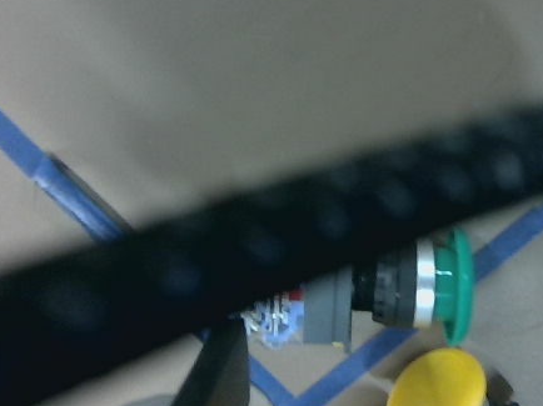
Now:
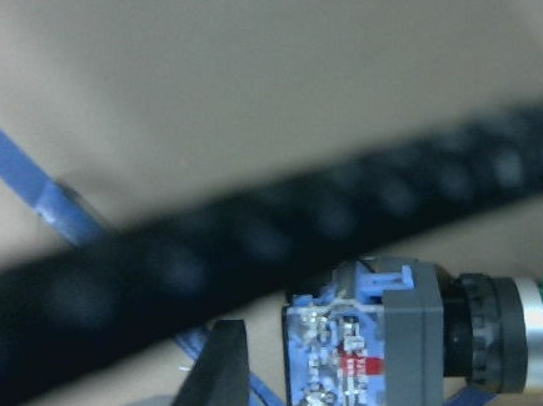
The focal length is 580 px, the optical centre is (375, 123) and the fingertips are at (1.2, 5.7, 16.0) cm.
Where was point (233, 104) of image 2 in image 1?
[191, 94]
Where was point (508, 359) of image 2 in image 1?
[402, 297]
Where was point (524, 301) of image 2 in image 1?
[420, 254]
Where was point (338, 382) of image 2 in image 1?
[267, 304]
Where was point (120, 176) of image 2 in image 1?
[103, 150]
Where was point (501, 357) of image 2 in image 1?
[396, 296]
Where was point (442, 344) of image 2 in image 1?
[351, 281]
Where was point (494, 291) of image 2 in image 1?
[398, 245]
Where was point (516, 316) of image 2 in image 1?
[411, 265]
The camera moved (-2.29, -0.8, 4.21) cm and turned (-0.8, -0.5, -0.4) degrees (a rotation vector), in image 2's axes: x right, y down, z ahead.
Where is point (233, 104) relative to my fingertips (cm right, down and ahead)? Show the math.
Match in image 1: (191, 94)
Lens distortion: small
Without the rotation = (191, 94) rotated by (0.8, 0.5, 0.4) degrees = (197, 85)
Parallax in x = 197 - 233 = -36 px
Pixels from centre = 197 - 375 = -178 px
Depth = (focal length × move right - pixels from centre × move ahead) / parallax = (580 × (-2.29) - (-178) × 4.21) / (-36) = (-1328.2 - (-749.38)) / (-36) = -578.82 / (-36) = 16.1 cm
Right of the camera = (x - centre x) × depth / focal length = (233 - 375) × 16.1 / 580 = -3.9 cm
Down from the camera = (y - centre y) × depth / focal length = (104 - 123) × 16.1 / 580 = -0.5 cm
Offset = (right, down, depth) - fingertips = (-3.9, -0.5, 16.1) - (1.2, 5.7, 16.0) = (-5.1, -6.2, 0.1) cm
If I closed now, would that point be between the fingertips? no
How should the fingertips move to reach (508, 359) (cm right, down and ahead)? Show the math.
Match in image 1: (402, 297)
Lens distortion: small
Without the rotation = (402, 297) rotated by (0.8, 0.5, 0.4) degrees = (406, 288)
Parallax in x = 406 - 508 = -102 px
Pixels from centre = 406 - 375 = 31 px
Depth = (focal length × move right - pixels from centre × move ahead) / parallax = (580 × (-2.29) - 31 × 4.21) / (-102) = (-1328.2 - 130.51) / (-102) = -1458.71 / (-102) = 14.3 cm
Right of the camera = (x - centre x) × depth / focal length = (508 - 375) × 14.3 / 580 = 3.3 cm
Down from the camera = (y - centre y) × depth / focal length = (359 - 123) × 14.3 / 580 = 5.8 cm
Offset = (right, down, depth) - fingertips = (3.3, 5.8, 14.3) - (1.2, 5.7, 16.0) = (2.1, 0.1, -1.7) cm
If I closed now, would that point be between the fingertips? maybe
